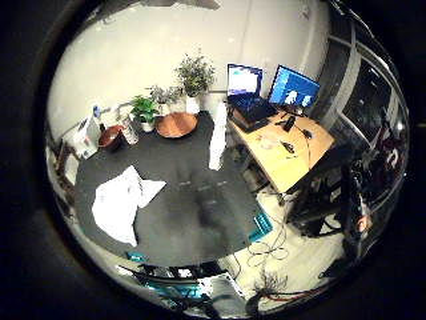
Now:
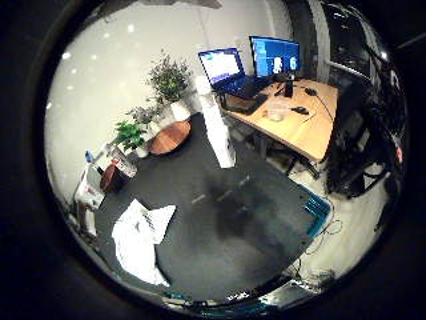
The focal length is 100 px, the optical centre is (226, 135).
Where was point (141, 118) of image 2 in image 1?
[157, 97]
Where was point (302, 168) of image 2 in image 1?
[273, 192]
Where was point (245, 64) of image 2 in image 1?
[264, 85]
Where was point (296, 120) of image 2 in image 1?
[280, 154]
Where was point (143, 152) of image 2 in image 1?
[149, 128]
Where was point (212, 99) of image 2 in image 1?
[223, 126]
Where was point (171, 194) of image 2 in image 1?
[162, 171]
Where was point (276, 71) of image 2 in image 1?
[287, 101]
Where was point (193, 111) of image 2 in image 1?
[203, 107]
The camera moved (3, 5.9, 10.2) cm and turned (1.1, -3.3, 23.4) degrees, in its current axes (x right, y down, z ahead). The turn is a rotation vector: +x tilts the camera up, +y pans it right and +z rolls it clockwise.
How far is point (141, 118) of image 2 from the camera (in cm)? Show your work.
Same point in image 1: (157, 97)
Lens distortion: too large to triangulate
Depth ≈ 48.4 cm
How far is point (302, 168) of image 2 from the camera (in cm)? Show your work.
Same point in image 1: (273, 192)
Lens distortion: too large to triangulate
Depth ≈ 93.0 cm
